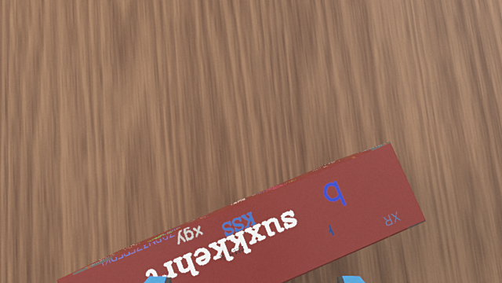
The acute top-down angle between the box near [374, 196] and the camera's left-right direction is 22°.
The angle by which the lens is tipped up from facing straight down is 8°.
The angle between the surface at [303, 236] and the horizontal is 0°.
